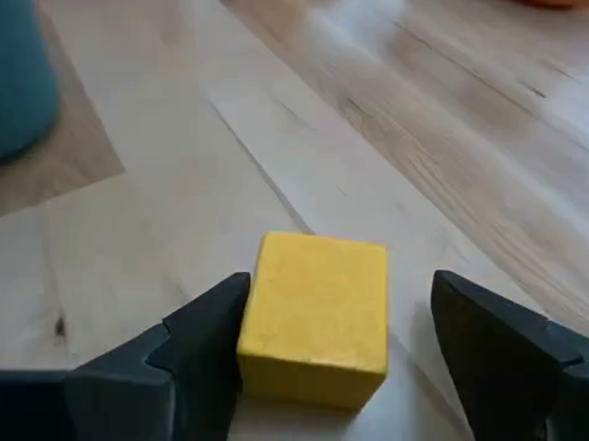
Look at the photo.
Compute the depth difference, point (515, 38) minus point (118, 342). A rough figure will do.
0.11 m

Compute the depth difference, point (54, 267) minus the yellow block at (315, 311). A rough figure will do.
0.04 m

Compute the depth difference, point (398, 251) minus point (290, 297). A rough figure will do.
0.04 m

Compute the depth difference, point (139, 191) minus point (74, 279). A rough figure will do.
0.02 m

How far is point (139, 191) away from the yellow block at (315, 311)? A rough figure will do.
0.09 m

